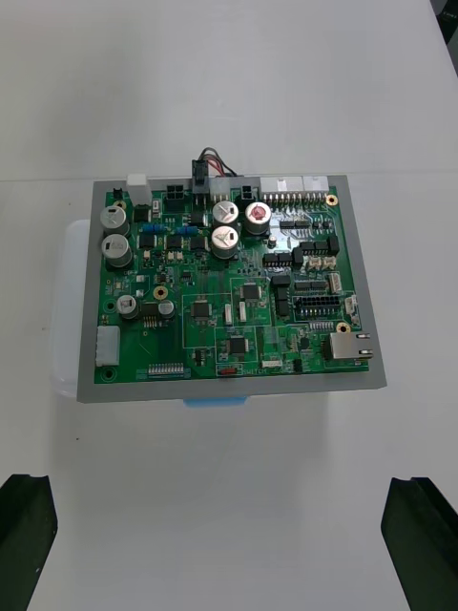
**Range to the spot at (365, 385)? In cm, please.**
23.5 centimeters

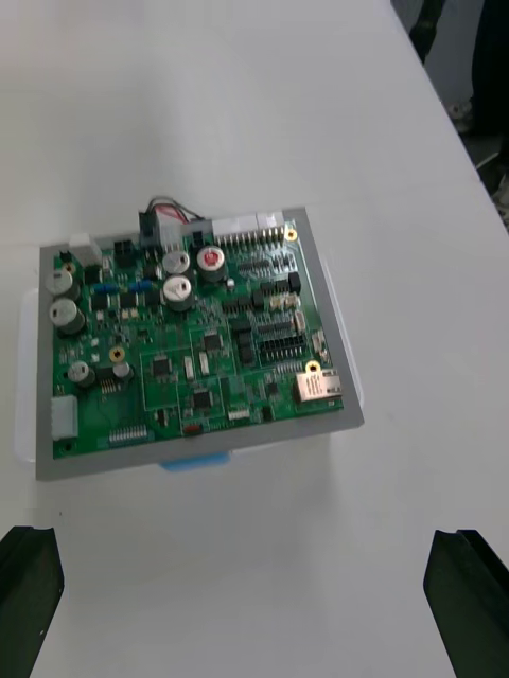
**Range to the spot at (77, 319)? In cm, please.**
25.8 centimeters

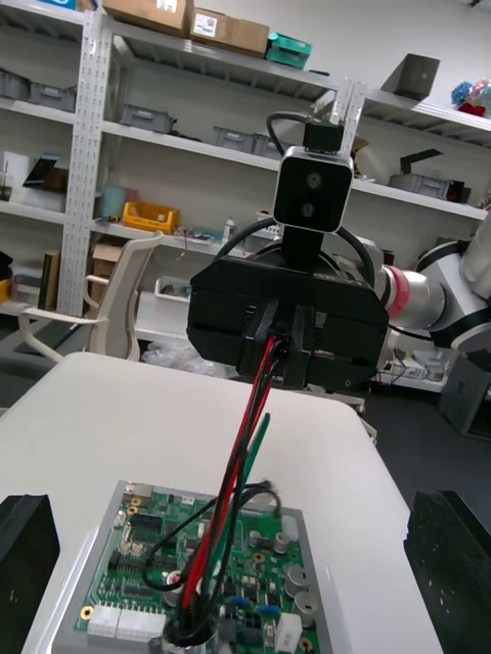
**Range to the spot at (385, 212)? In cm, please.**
304.5 centimeters

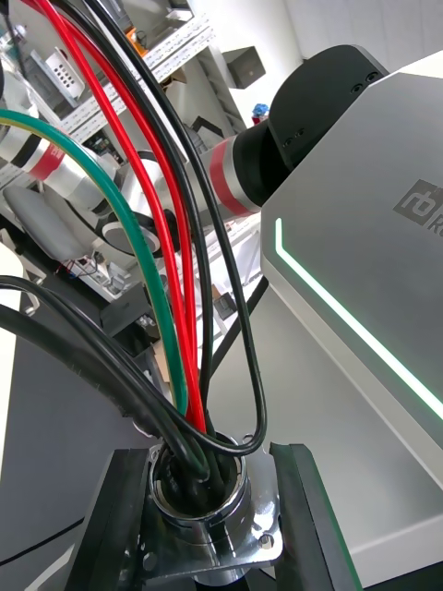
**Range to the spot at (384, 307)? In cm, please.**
14.5 centimeters

